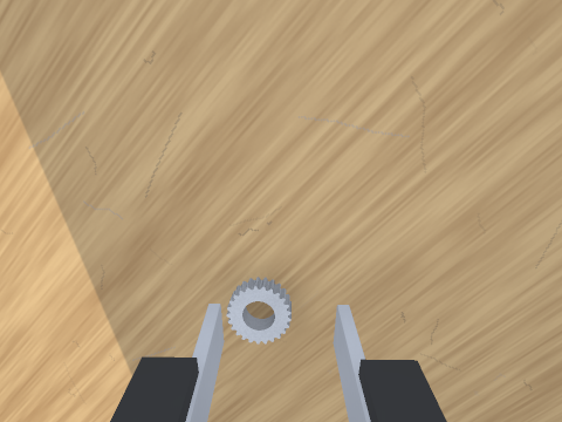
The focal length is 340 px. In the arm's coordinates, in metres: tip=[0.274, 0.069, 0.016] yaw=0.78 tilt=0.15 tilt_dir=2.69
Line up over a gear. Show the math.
Gear: pixel (256, 325)
Spot straight below the gripper: (280, 306)
Offset right in the picture: about -0.010 m
Offset up in the picture: about -0.011 m
Picture right, in the arm's axes = (cos(yaw), sin(yaw)) = (cos(0.78), sin(0.78)) = (0.711, 0.703)
Picture up, in the arm's axes = (-sin(yaw), cos(yaw)) = (-0.703, 0.711)
Move = offset right * picture right + offset up * picture up = -0.010 * (0.711, 0.703) + (-0.011) * (-0.703, 0.711) = (0.001, -0.015) m
Target = tip + move = (0.274, 0.069) + (0.001, -0.015) = (0.275, 0.054) m
Length of the move = sqrt(0.001^2 + (-0.015)^2) = 0.015 m
Lined up already (within 0.02 m)? 0.015 < 0.02, so yes
